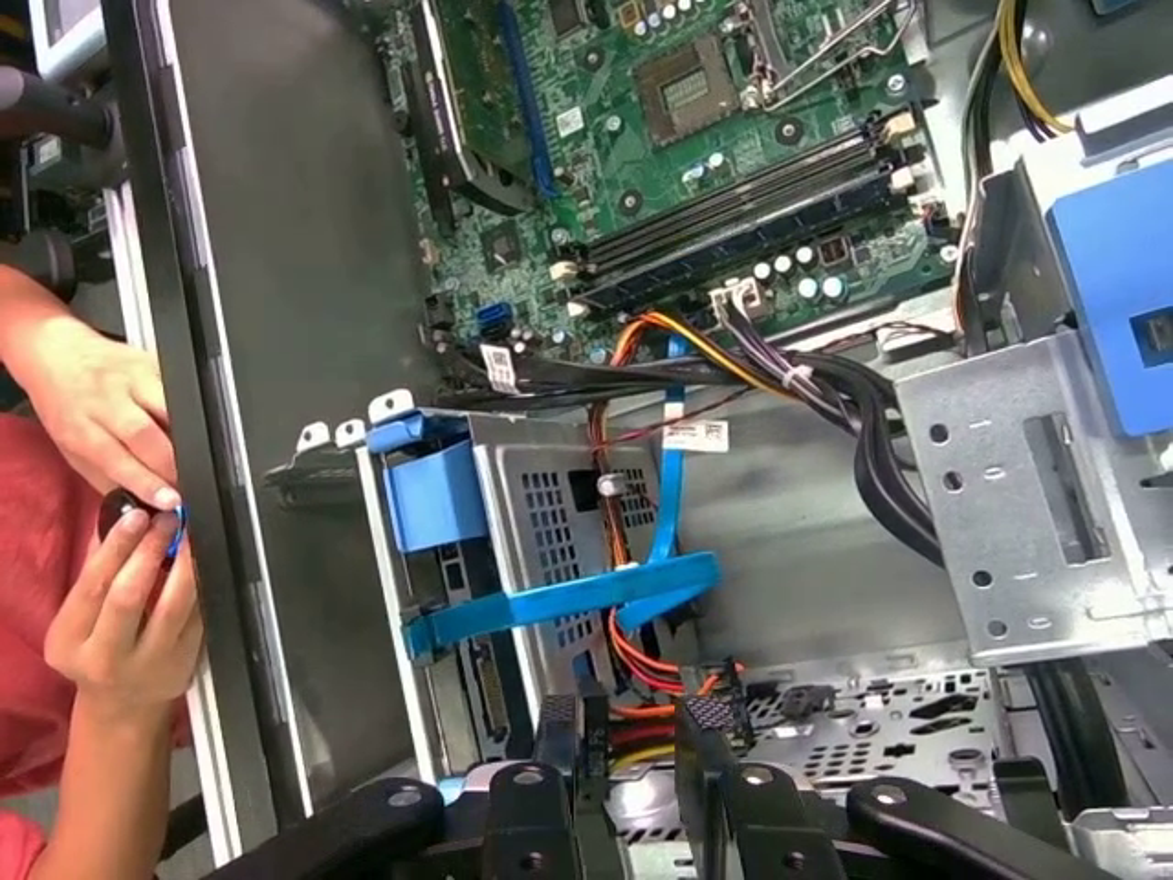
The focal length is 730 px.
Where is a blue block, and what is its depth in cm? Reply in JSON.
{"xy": [433, 494], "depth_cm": 21.5}
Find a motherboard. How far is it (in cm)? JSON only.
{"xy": [620, 160], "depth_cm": 34.3}
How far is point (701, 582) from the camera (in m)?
0.19
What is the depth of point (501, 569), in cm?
21.6
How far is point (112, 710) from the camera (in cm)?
49.7
